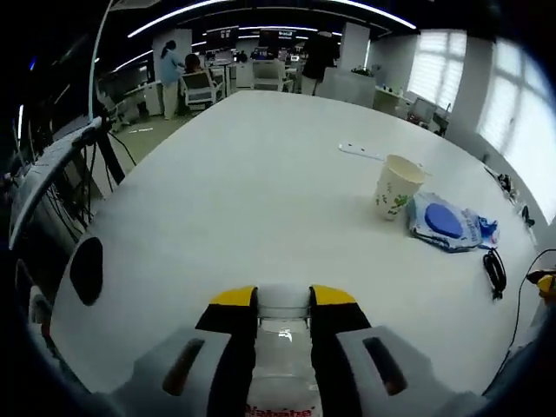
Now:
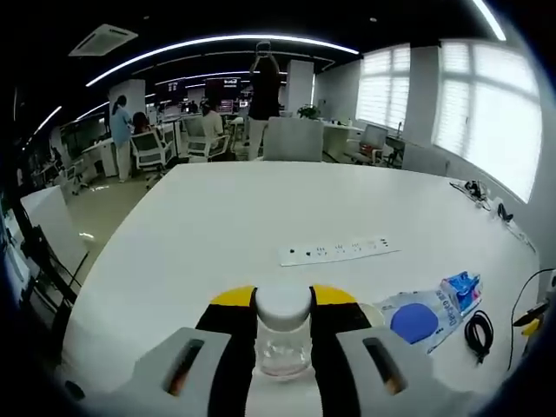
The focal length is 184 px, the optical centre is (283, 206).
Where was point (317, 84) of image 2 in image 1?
[372, 50]
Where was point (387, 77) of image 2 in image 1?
[442, 58]
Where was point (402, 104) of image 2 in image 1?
[453, 87]
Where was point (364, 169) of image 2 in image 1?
[409, 124]
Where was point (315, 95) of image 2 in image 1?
[369, 59]
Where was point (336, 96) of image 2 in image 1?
[390, 65]
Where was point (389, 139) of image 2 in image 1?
[437, 116]
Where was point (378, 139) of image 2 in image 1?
[426, 113]
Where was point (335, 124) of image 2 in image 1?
[387, 90]
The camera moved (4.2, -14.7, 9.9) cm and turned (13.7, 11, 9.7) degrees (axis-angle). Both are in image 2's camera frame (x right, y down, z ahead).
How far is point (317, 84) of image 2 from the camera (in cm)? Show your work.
Same point in image 1: (372, 50)
Lens distortion: too large to triangulate
Depth by eye ≈ 586.9 cm
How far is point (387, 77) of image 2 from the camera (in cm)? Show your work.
Same point in image 1: (442, 58)
Lens distortion: too large to triangulate
Depth by eye ≈ 246.7 cm
